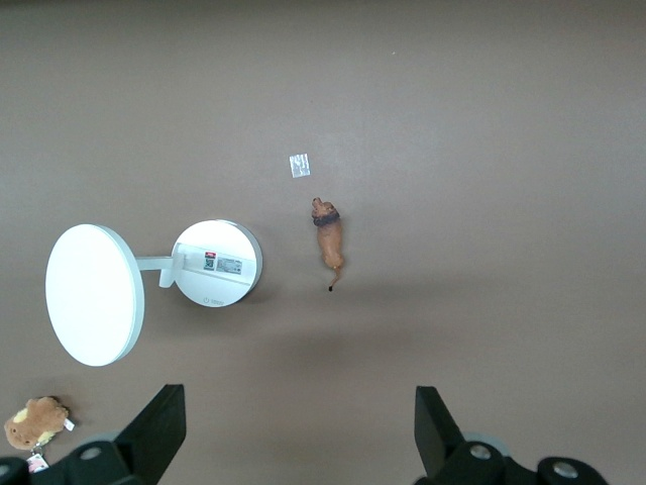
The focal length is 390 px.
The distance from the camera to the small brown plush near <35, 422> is 57 cm.
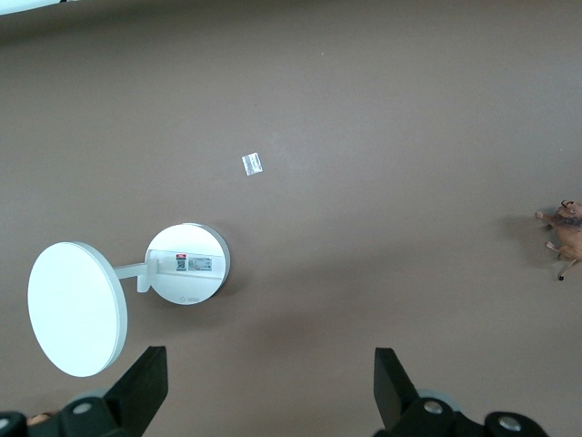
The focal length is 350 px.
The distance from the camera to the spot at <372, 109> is 53 cm.
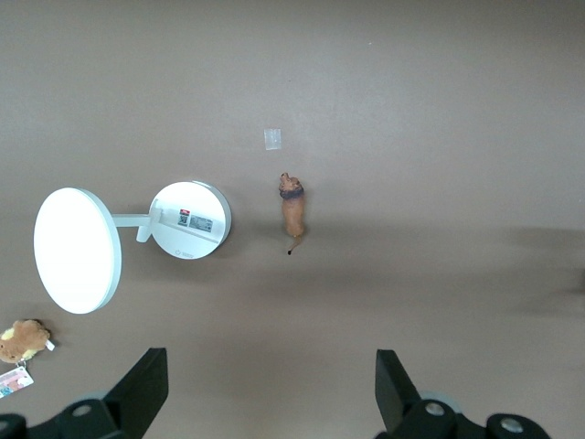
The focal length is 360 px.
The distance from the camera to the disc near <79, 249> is 33 cm.
